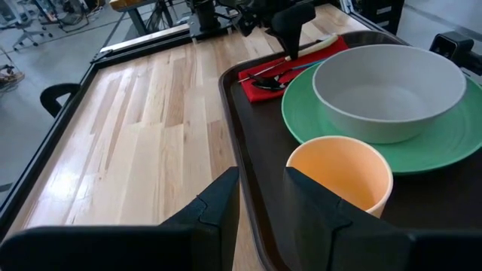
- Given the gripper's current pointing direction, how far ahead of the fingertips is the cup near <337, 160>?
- About 13.0 centimetres
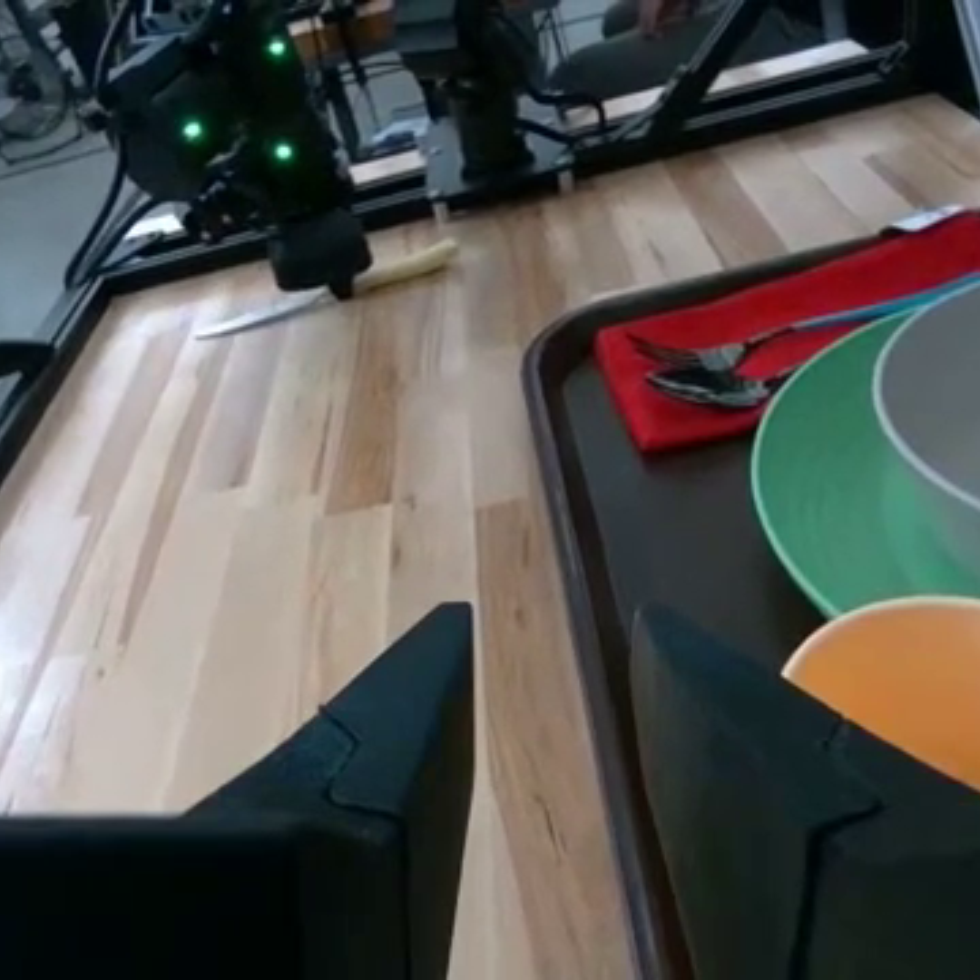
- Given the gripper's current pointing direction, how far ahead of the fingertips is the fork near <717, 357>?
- About 38.5 centimetres
